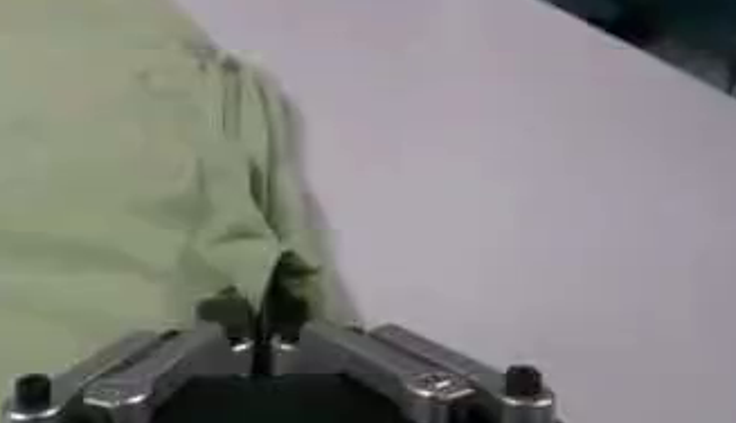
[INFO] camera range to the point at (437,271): 26.9 cm.
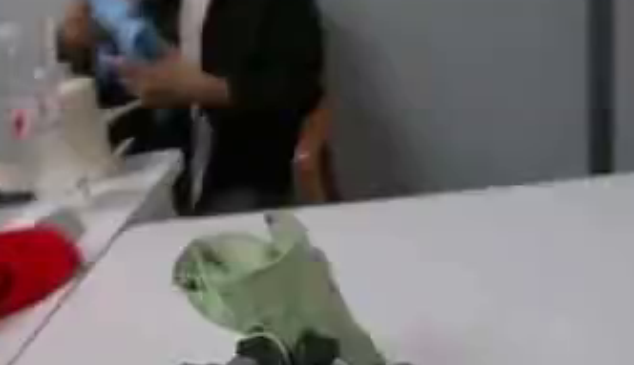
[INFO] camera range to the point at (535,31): 180.0 cm.
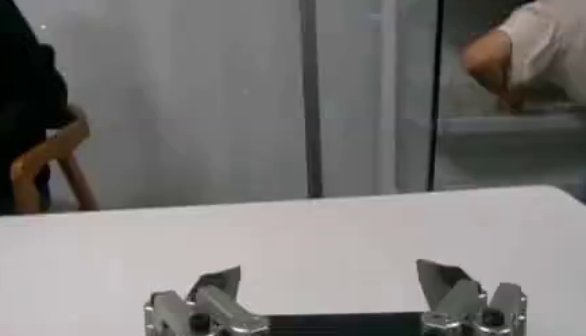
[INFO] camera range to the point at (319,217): 57.1 cm.
